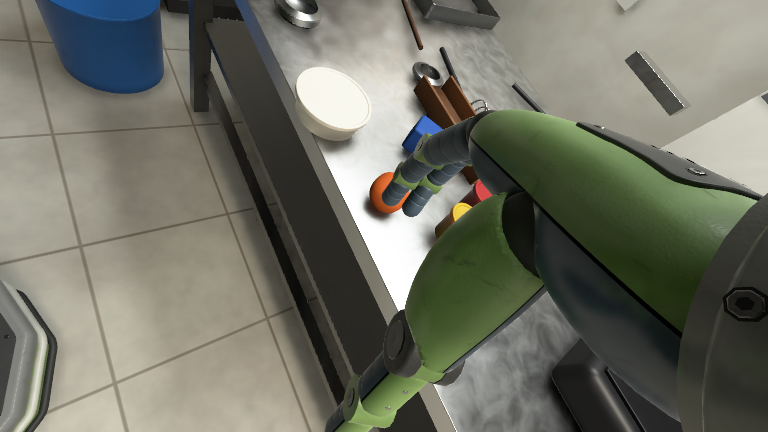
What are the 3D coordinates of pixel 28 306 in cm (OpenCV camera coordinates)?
(-94.5, 24.1, 86.2)

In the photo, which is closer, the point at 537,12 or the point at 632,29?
the point at 632,29

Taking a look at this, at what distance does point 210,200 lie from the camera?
130.8 cm

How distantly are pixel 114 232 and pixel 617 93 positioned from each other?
3074 millimetres

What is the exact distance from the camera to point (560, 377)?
565 millimetres

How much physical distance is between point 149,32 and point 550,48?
2746 millimetres

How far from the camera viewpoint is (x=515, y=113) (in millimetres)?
104

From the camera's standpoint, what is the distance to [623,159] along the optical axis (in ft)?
0.215

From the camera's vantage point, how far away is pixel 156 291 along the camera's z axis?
1.090m

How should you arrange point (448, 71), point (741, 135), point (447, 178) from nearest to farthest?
point (447, 178), point (448, 71), point (741, 135)

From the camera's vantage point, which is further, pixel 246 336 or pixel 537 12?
pixel 537 12

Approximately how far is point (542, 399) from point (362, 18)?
0.939m

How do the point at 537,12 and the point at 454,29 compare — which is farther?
the point at 537,12

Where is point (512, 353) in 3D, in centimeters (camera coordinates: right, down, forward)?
(22.9, 24.5, 57.8)

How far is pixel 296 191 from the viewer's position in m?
0.987

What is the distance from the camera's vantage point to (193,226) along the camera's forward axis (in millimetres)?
1235

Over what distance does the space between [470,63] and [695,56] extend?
202.6cm

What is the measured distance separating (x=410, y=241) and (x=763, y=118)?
1.868 m

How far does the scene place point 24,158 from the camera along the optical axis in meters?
1.088

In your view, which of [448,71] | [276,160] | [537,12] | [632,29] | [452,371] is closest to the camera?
[452,371]

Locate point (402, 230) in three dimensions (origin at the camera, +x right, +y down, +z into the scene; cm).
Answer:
(3.4, 2.6, 58.9)

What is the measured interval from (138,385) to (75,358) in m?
0.185

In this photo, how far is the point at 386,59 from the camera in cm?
81.1
